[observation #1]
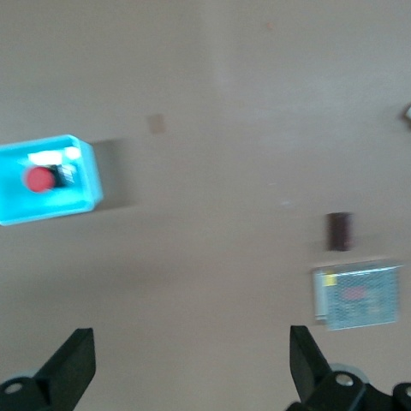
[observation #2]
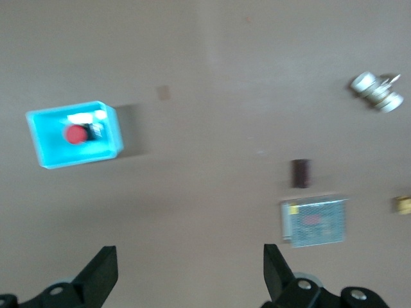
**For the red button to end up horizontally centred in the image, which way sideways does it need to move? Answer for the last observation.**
Right

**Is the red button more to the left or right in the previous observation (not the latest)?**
Left

